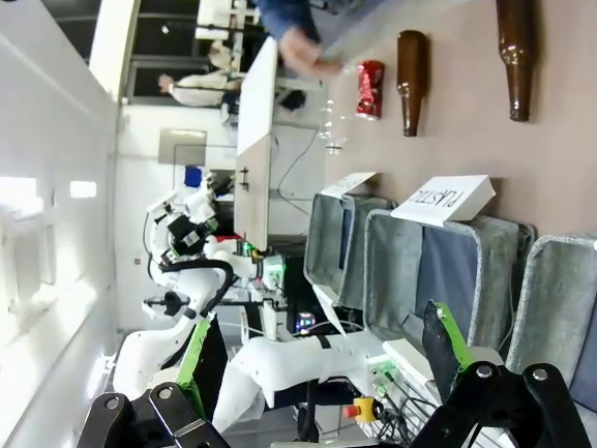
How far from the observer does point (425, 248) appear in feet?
1.862

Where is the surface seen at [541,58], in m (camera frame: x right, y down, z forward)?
(0.279, -0.193, 0.341)

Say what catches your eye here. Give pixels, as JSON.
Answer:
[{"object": "red can", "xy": [370, 88]}]

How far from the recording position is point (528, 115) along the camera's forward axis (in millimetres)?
364

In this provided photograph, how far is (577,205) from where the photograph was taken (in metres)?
0.311

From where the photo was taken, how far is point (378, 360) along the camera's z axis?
0.763 meters

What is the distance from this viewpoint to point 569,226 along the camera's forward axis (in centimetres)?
32.2

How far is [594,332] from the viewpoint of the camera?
27.8 centimetres

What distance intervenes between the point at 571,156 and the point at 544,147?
4.3 centimetres

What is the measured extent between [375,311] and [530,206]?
32.5cm

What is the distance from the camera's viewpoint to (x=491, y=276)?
34.1cm

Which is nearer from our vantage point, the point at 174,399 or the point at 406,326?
the point at 174,399

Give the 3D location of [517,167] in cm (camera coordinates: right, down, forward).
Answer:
(26.8, -7.1, 40.4)

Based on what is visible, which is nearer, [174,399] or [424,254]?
[174,399]

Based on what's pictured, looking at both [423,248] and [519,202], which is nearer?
[519,202]

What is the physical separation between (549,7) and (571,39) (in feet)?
0.170

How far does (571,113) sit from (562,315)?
0.208 m

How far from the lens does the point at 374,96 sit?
72.6cm
